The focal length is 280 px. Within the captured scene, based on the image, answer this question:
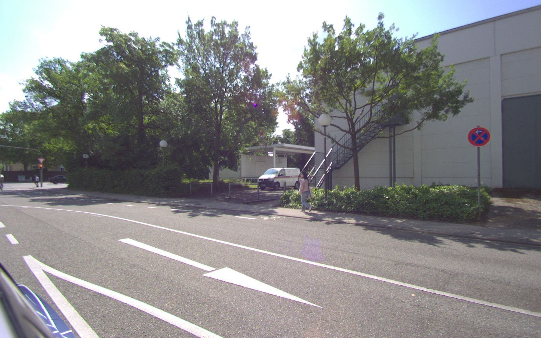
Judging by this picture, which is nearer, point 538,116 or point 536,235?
point 536,235

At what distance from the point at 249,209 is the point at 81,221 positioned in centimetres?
621

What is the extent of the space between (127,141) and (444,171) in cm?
2282

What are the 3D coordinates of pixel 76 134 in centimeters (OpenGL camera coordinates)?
(-2148, 365, -3180)

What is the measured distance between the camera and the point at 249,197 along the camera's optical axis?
1798 cm

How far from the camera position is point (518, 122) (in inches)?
507

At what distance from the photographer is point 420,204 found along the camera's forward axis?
9358 mm

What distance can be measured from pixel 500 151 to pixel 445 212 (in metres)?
7.37

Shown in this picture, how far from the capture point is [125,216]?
10.5m

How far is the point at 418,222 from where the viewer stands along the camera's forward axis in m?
8.57

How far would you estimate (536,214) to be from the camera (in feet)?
27.9

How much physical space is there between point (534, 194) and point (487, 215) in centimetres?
443

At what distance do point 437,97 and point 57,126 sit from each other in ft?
109

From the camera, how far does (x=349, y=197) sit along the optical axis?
1116 centimetres

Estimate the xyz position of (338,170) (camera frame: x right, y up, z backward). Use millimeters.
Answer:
(4751, -157, -18547)

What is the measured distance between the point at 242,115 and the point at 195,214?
10.7 m

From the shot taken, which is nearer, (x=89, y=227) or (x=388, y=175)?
(x=89, y=227)

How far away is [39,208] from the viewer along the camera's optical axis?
13.5m

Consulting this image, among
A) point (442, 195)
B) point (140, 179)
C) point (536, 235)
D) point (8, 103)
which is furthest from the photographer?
point (8, 103)

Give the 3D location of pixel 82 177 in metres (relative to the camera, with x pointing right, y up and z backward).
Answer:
(-19.37, -0.96, -29.68)

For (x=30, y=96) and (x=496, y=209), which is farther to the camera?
(x=30, y=96)

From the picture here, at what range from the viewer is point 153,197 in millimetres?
19729

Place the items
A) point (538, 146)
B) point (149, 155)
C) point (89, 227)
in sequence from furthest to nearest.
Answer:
point (149, 155)
point (538, 146)
point (89, 227)
